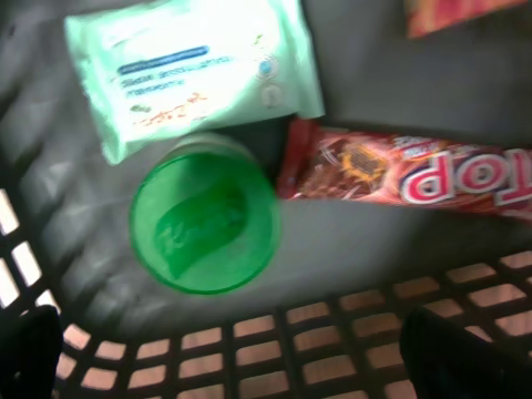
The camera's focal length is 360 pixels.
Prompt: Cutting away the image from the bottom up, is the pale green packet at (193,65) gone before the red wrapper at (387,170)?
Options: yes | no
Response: no

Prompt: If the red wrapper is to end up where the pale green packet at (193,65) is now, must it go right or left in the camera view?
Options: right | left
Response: left

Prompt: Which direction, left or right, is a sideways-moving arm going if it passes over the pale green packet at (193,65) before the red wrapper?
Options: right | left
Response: right

